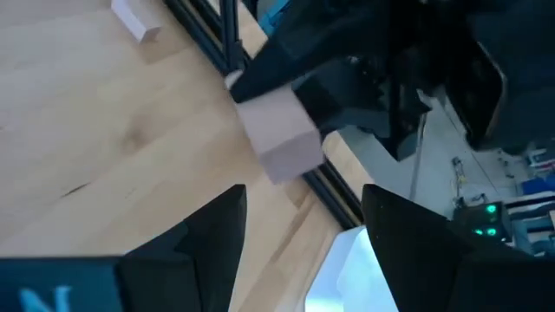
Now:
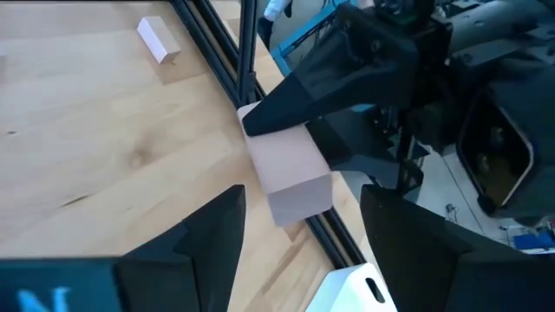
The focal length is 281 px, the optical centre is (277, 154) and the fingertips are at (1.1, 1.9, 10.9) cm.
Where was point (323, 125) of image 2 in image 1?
[311, 84]
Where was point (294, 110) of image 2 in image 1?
[276, 71]
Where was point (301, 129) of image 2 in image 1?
[287, 90]
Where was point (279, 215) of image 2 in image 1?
[276, 175]
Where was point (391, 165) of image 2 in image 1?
[381, 114]
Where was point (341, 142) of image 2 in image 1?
[330, 98]
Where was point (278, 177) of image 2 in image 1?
[267, 138]
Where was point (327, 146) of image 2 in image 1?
[315, 103]
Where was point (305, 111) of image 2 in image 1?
[287, 71]
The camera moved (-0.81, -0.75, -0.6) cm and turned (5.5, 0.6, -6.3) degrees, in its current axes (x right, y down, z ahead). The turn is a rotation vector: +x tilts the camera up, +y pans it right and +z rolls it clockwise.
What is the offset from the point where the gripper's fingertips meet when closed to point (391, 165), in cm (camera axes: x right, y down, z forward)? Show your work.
Match in image 1: (381, 114)
Lens distortion: small, but the point shifts too little to triangulate reliably
Estimated depth ≈ 16.2 cm
Right of the camera = (x − centre x) × depth ÷ focal length = (391 − 277) × 16.2 ÷ 281 = 6.6 cm
Down from the camera = (y − centre y) × depth ÷ focal length = (165 − 154) × 16.2 ÷ 281 = 0.6 cm
From the fingertips = (right, down, depth) − fingertips = (6.6, 0.6, 16.2) − (1.1, 1.9, 10.9) = (5.5, -1.3, 5.3) cm
Between the fingers? no
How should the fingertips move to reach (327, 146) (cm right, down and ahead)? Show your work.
Match in image 1: (315, 103)
Lens distortion: small
With the camera's turn undone = (315, 103) rotated by (-5.5, -0.6, 6.3) degrees = (315, 135)
Disparity in x = 315 − 327 = -12 px
Pixels from centre = 315 − 277 = 38 px
Depth = (focal length × move right − pixels from centre × move ahead) ÷ disparity = (281 × (-0.81) − 38 × (-0.6)) ÷ (-12) = (-227.61 − (-22.8)) ÷ (-12) = -204.81 ÷ (-12) = 17.1 cm
Right of the camera = (x − centre x) × depth ÷ focal length = (327 − 277) × 17.1 ÷ 281 = 3.0 cm
Down from the camera = (y − centre y) × depth ÷ focal length = (146 − 154) × 17.1 ÷ 281 = -0.5 cm
From the fingertips = (right, down, depth) − fingertips = (3.0, -0.5, 17.1) − (1.1, 1.9, 10.9) = (1.9, -2.4, 6.2) cm
Between the fingers? no
